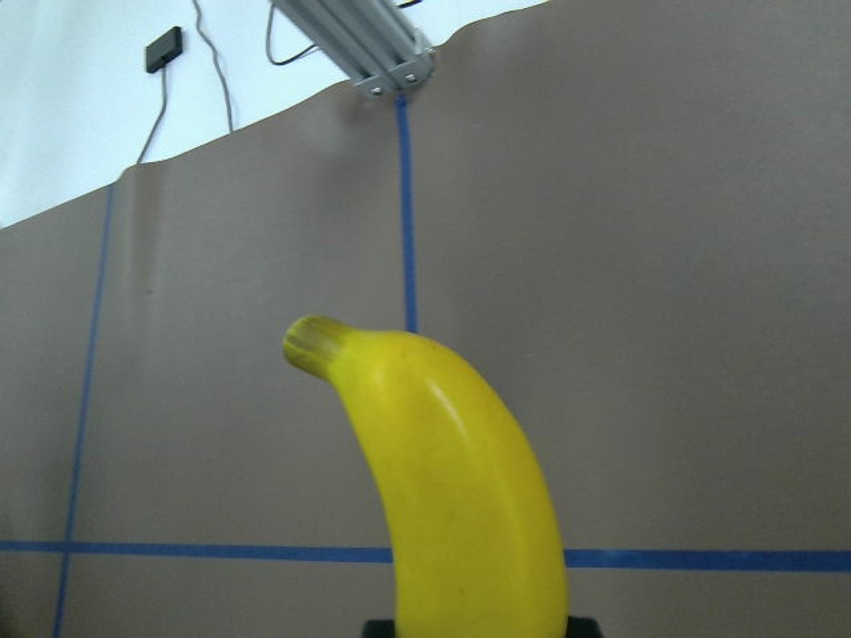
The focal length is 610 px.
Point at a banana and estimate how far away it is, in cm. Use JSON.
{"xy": [450, 457], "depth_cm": 13.9}
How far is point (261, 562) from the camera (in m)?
0.48
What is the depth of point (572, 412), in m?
0.39
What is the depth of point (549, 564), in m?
0.13
